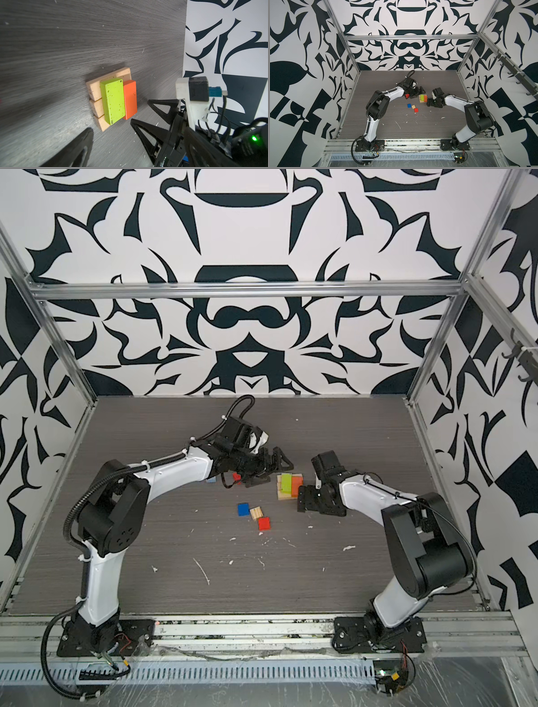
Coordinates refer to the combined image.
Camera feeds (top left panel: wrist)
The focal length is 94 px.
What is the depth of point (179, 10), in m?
0.35
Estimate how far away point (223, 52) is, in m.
0.42
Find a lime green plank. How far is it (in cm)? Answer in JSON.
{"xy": [113, 101], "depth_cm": 13.4}
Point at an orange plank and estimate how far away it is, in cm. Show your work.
Position in the image: (130, 99)
Opposite edges: (129, 117), (130, 80)
Span in the image = √((130 − 129)² + (117 − 80)²) = 37 px
Physical span ≈ 6.3 cm
Distance from the camera = focal length × physical span ÷ span in the image = 94 × 6.3 ÷ 37 = 16.0 cm
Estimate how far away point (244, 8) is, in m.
0.35
